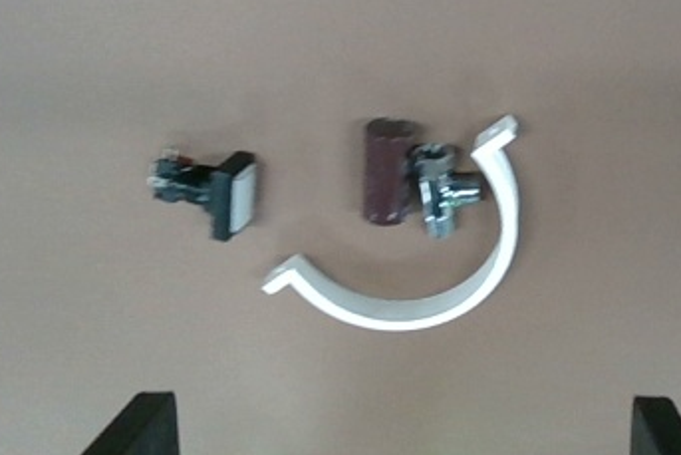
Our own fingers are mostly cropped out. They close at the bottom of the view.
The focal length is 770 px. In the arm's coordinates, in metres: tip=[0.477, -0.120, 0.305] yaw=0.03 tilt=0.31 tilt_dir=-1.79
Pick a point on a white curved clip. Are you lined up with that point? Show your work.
White curved clip: at (330, 297)
Spot straight below the gripper: (474, 52)
Error right in the image ≈ -0.096 m
Error up in the image ≈ -0.164 m
Image right, in the arm's axes = (cos(yaw), sin(yaw)) = (cos(0.03), sin(0.03)) = (1.000, 0.030)
Image up, in the arm's axes = (-sin(yaw), cos(yaw)) = (-0.030, 1.000)
Move = error right · image right + error up · image up = -0.096 · (1.000, 0.030) + (-0.164) · (-0.030, 1.000) = (-0.091, -0.167) m
Target = tip + move = (0.477, -0.120) + (-0.091, -0.167) = (0.386, -0.287) m
Length of the move = √((-0.091)² + (-0.167)²) = 0.190 m
Lined up (within 0.02 m)? 0.190 ≥ 0.02, so no
